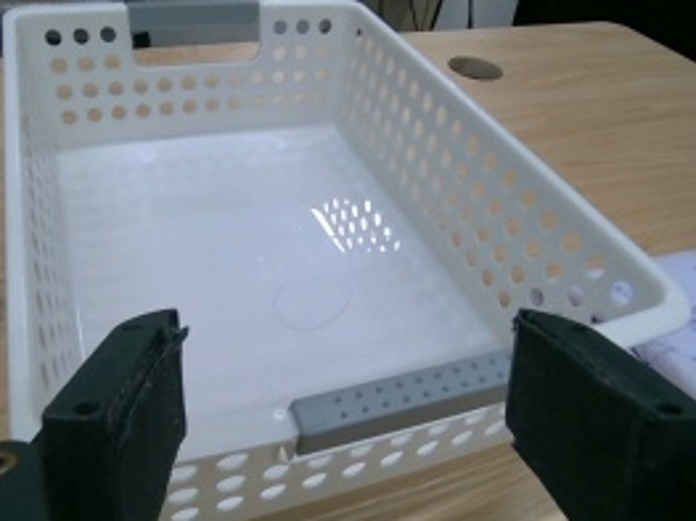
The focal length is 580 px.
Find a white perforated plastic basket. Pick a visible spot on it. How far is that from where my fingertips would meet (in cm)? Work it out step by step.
Where the fingertips would meet: pixel (335, 355), depth ≈ 11.4 cm
White perforated plastic basket: pixel (287, 191), depth ≈ 35.1 cm
Forward = object depth − fingertip depth = 35.1 − 11.4 = 23.7 cm
Right of the fingertips ≈ -0.9 cm
Down from the fingertips ≈ -8.4 cm
Distance = √(forward² + right² + down²) = √(23.7² + (-0.9)² + (-8.4)²) = 25.2 cm
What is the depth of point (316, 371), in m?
0.26
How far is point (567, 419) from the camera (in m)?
0.08
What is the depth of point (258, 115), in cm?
39.0
